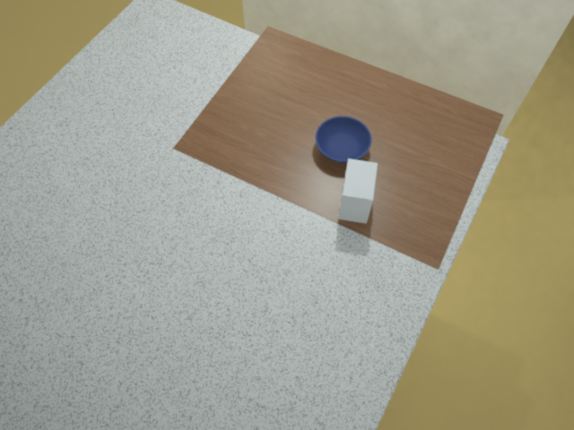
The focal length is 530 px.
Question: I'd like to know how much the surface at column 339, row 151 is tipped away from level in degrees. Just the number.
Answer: 0

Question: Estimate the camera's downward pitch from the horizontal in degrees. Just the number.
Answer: 61

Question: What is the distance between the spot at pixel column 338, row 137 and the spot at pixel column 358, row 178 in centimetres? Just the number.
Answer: 14.6

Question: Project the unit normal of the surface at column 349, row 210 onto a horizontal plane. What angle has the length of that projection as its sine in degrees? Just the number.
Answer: 90

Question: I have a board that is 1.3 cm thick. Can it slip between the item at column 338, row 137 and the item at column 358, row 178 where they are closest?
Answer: yes

